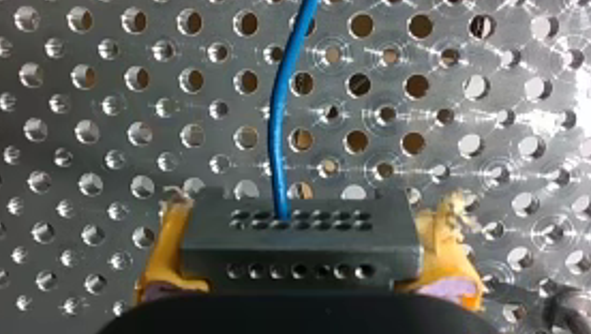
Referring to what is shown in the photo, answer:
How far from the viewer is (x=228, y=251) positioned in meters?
0.11

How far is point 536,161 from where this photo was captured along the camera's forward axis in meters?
0.23

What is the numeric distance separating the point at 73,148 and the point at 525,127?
165 millimetres

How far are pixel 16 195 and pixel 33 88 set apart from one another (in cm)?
4.3

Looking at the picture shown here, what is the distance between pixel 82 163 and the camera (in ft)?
0.81

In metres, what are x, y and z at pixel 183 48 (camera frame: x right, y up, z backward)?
(-0.040, 0.042, -0.234)

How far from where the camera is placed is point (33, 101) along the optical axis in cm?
24.5

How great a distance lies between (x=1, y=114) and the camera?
0.25 metres

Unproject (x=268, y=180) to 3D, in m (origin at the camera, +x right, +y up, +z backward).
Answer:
(-0.010, -0.005, -0.238)

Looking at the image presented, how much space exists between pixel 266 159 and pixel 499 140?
8.3cm

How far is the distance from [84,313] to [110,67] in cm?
9.8

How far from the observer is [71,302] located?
0.26 metres

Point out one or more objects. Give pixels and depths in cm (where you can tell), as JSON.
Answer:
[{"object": "connector", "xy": [296, 236]}, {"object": "perforated table", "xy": [7, 86], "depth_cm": 24.5}]

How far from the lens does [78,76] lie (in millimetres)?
242

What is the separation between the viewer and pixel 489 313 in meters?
0.24
